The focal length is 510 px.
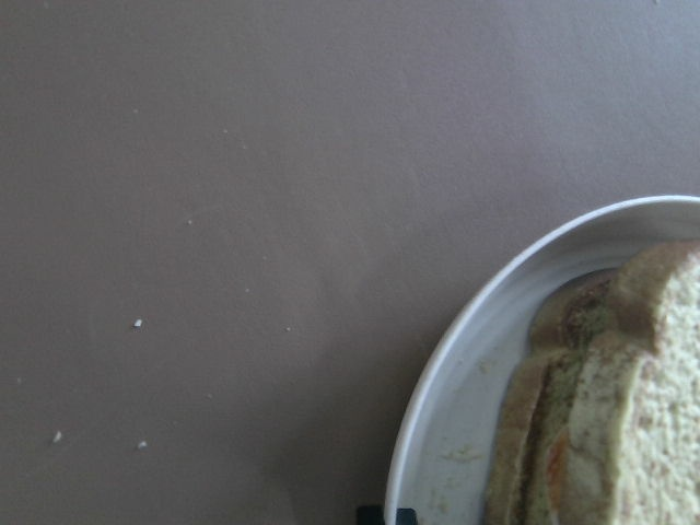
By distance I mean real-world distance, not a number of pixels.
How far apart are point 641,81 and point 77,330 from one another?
9.00 inches

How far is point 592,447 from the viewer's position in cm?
12.6

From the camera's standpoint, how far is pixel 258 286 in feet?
0.568

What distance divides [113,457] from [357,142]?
0.133 m

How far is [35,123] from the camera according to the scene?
0.157 meters

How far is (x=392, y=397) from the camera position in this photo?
0.184 metres

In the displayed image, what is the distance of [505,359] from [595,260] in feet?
0.157

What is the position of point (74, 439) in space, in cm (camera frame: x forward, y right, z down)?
(16.2, -8.8, 5.6)

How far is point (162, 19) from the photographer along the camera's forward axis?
0.164 m

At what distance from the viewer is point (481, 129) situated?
18.9 cm

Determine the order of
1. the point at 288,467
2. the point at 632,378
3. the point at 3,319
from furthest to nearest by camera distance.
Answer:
the point at 288,467 → the point at 3,319 → the point at 632,378

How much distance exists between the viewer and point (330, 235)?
178 mm

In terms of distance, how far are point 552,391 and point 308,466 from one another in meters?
0.086

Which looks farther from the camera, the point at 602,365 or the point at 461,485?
the point at 461,485

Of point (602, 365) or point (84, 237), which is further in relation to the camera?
point (84, 237)

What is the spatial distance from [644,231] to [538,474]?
93 mm

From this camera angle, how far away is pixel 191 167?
0.167 meters

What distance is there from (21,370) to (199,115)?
98 millimetres

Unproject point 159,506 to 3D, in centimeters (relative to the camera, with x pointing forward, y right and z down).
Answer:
(16.8, -6.3, 8.0)

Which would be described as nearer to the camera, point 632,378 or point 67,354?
point 632,378

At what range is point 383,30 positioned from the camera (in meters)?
0.180

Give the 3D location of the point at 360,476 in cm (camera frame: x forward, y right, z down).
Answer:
(18.3, 0.4, 7.6)

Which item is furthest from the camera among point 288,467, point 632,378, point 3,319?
point 288,467
